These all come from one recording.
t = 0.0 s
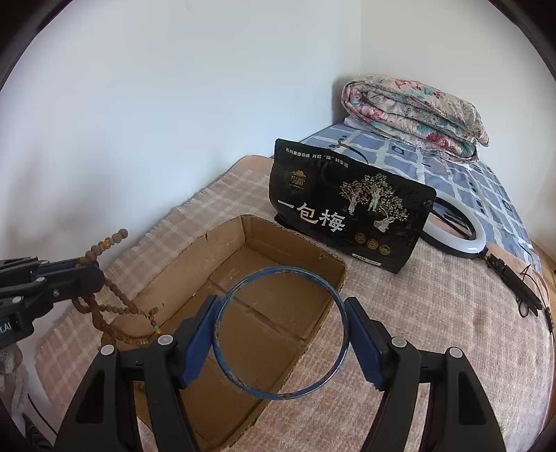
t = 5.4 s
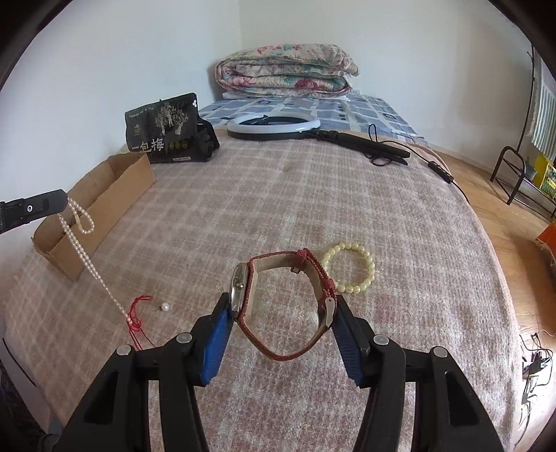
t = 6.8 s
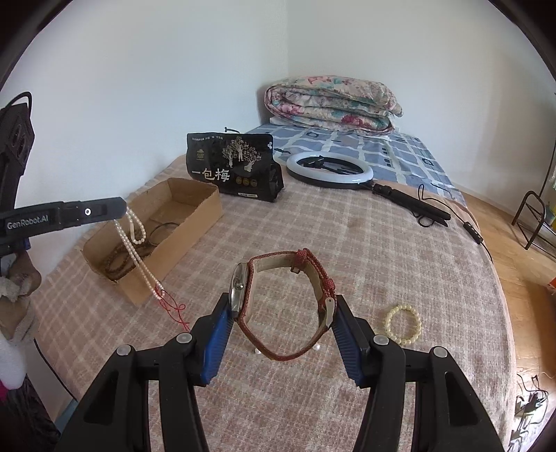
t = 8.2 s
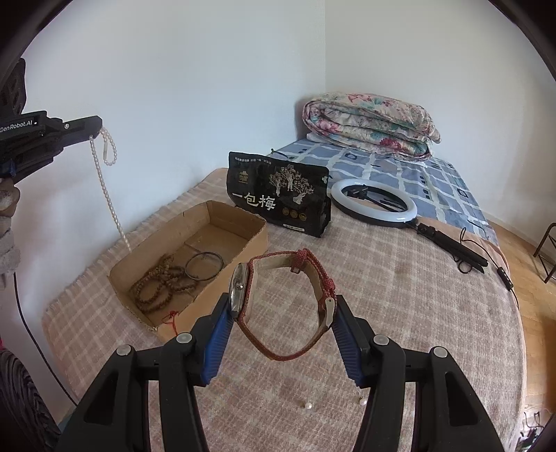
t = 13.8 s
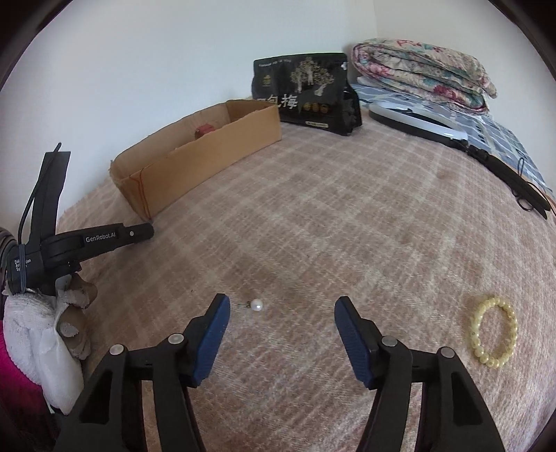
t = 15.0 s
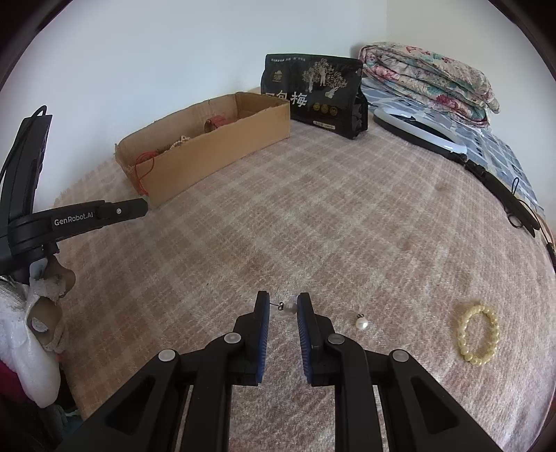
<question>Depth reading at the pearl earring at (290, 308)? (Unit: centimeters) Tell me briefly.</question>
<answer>15.1 cm or so.</answer>
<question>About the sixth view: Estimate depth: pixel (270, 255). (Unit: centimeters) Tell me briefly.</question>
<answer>About 18.1 cm from the camera.</answer>
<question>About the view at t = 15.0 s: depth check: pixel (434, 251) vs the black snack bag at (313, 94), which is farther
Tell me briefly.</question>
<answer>The black snack bag at (313, 94) is deeper.</answer>
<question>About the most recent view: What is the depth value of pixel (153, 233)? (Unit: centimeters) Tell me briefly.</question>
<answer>20.8 cm.</answer>
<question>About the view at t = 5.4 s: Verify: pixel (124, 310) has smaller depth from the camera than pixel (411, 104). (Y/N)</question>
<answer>Y</answer>
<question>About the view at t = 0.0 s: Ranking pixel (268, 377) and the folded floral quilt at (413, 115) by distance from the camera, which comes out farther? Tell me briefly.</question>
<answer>The folded floral quilt at (413, 115) is the farther one.</answer>
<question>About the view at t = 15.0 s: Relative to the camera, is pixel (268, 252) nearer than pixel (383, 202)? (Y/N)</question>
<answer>Y</answer>
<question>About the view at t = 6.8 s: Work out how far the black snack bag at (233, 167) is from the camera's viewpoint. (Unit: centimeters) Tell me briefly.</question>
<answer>About 44.4 cm.</answer>
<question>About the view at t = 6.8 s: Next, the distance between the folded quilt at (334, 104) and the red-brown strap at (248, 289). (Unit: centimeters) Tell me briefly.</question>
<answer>I get 115.8 cm.</answer>
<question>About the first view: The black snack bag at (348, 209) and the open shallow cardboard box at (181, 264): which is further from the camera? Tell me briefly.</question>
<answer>The black snack bag, I'd say.</answer>
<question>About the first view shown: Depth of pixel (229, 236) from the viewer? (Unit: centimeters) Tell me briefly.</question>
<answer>The depth is 29.4 cm.</answer>
